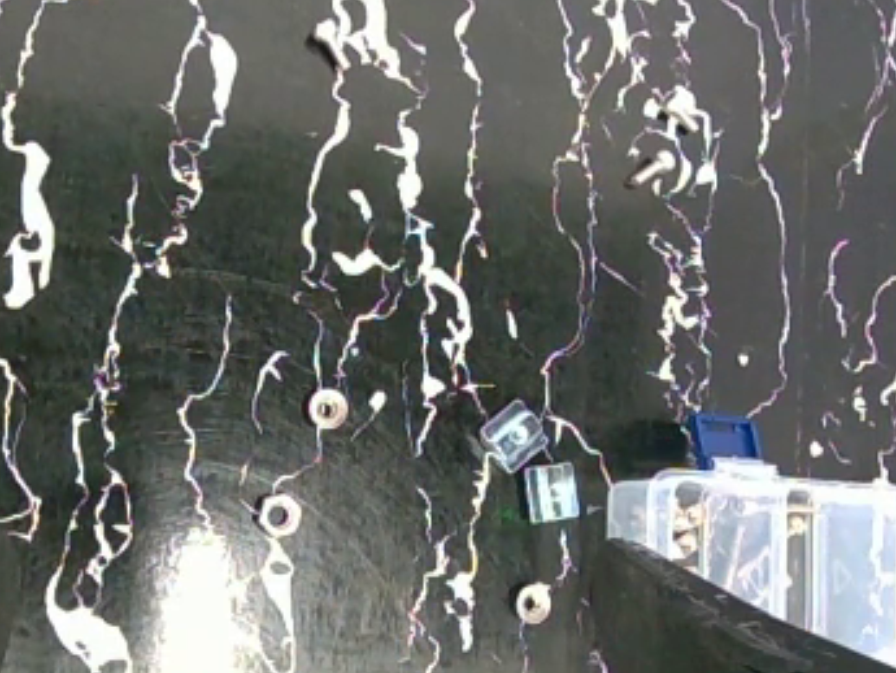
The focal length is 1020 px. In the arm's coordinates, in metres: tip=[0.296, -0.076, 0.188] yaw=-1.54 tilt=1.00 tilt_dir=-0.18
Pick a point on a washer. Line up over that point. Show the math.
Washer: at (279, 513)
Going straight down, the gripper lands at: (127, 544)
Gap right in the image: about 0.048 m
Gap up in the image: about 0.011 m
Image right, in the arm's axes = (cos(yaw), sin(yaw)) = (cos(-1.54), sin(-1.54)) = (0.031, -1.000)
Image up, in the arm's axes = (-sin(yaw), cos(yaw)) = (1.000, 0.031)
Move = gap right * image right + gap up * image up = 0.048 * (0.031, -1.000) + 0.011 * (1.000, 0.031) = (0.012, -0.048) m
New position = tip + move = (0.296, -0.076) + (0.012, -0.048) = (0.308, -0.124) m
Distance to move = sqrt(0.012^2 + (-0.048)^2) = 0.049 m
Lined up already (within 0.02 m)? 0.049 >= 0.02, so no
